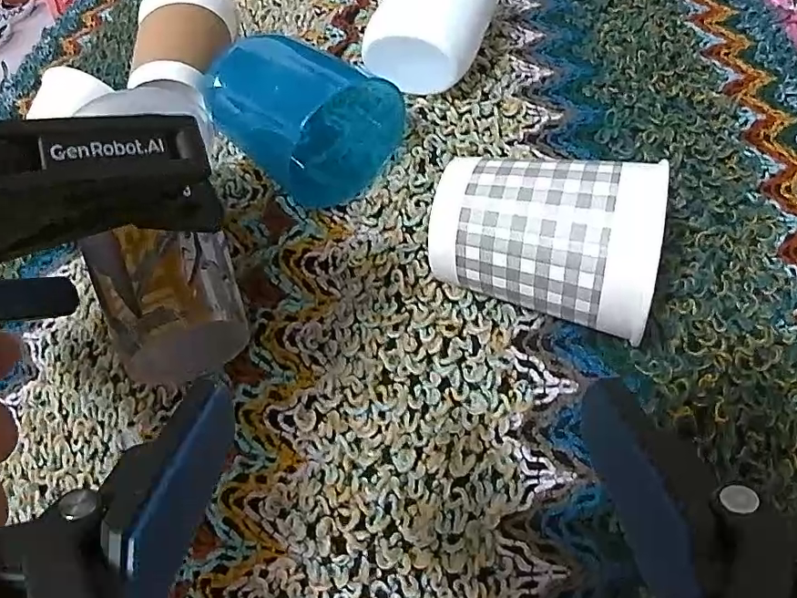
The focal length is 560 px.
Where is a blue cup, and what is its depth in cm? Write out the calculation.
Position in the image: (318, 122)
Edge pixels: (261, 168), (338, 59)
Size in pixels = √((338 - 261)² + (168 - 59)²) = 133 px
Actual size ≈ 6.1 cm
Distance = focal length · actual size / size in pixels = 560 · 6.1 / 133 = 25.7 cm
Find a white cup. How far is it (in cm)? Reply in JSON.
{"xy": [424, 36], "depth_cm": 27.6}
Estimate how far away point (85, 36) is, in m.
0.430
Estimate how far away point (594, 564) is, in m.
0.170
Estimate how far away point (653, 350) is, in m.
0.215
